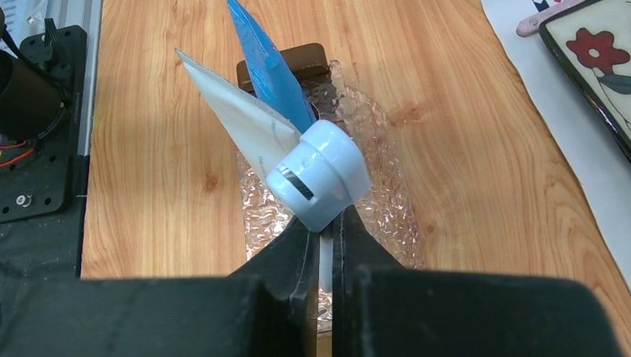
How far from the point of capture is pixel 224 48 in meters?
0.365

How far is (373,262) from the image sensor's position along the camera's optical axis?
88mm

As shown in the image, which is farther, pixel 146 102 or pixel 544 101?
pixel 146 102

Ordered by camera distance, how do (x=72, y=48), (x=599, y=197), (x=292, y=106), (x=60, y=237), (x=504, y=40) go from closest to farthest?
(x=292, y=106)
(x=599, y=197)
(x=504, y=40)
(x=60, y=237)
(x=72, y=48)

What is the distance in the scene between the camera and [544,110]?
0.933 feet

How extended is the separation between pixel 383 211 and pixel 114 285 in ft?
0.856

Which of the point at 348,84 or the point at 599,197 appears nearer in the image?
the point at 599,197

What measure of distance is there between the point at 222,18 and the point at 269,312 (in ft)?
1.265

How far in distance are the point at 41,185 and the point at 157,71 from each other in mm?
143

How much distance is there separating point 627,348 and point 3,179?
49.6 centimetres

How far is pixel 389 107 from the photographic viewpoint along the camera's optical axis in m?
0.313

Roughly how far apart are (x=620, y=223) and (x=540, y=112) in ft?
0.303

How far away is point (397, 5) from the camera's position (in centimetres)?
34.3

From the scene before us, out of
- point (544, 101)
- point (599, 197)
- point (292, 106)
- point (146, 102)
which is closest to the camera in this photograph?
point (292, 106)

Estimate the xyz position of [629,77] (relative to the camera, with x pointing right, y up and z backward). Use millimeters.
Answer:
(227, 73, -269)

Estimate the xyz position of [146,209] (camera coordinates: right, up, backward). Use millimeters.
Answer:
(-141, -26, -327)

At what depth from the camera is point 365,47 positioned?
13.23 inches

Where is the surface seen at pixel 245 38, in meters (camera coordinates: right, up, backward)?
(-0.032, 0.065, -0.176)

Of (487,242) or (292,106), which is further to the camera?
(487,242)

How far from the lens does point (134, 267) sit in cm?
31.2

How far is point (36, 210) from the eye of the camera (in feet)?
1.095

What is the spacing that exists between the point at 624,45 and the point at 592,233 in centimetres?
14.4

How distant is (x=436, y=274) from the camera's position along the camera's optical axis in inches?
1.39
